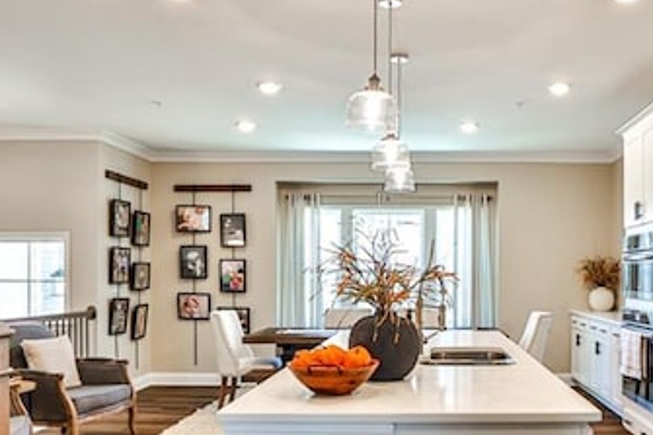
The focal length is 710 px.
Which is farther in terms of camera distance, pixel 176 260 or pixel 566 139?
pixel 176 260

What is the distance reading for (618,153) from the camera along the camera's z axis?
7.49 m

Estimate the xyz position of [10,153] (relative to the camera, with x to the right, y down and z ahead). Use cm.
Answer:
(-303, -60, 735)

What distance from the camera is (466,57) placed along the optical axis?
451cm

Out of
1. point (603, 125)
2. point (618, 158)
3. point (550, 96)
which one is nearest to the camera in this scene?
point (550, 96)

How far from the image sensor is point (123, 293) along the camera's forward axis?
765 centimetres

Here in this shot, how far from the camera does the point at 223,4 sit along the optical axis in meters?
3.78

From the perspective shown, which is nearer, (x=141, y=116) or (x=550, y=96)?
(x=550, y=96)

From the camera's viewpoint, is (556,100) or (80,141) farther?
(80,141)

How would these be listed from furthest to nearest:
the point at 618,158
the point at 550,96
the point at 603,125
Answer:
1. the point at 618,158
2. the point at 603,125
3. the point at 550,96

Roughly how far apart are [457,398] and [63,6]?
2.92 m

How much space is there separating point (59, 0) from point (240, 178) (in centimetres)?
448

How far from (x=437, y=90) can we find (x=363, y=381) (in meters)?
3.42

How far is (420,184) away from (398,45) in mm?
3821

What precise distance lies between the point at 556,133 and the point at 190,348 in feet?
15.2

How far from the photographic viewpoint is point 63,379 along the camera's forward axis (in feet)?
17.1

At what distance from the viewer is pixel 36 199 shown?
7.29m

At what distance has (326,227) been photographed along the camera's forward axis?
8.28m

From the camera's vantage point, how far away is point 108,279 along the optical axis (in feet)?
23.9

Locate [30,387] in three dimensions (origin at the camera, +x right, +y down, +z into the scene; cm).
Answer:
(-185, 108, 462)

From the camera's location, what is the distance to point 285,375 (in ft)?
9.32

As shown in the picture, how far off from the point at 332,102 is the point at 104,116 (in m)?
2.14

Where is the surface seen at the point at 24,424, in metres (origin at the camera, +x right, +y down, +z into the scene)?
(-1.78, 1.23, 4.33)
